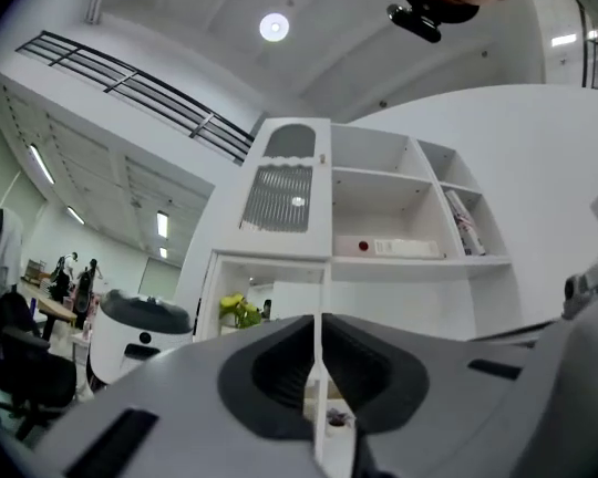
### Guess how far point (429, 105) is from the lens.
Somewhere near 1043 mm.

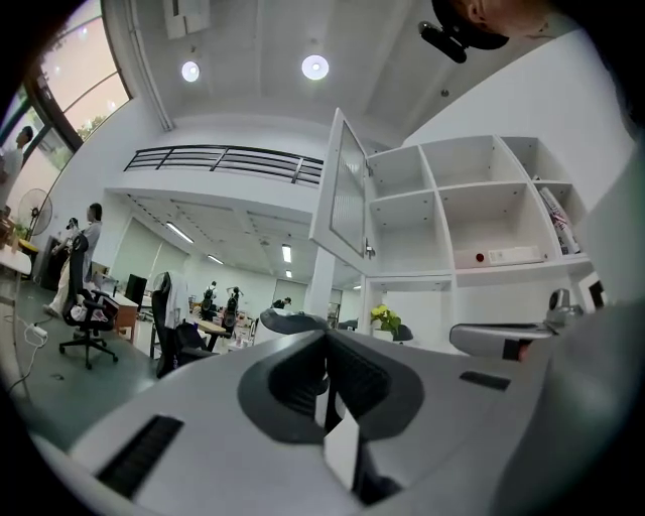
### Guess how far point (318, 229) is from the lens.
Somewhere near 306 mm.

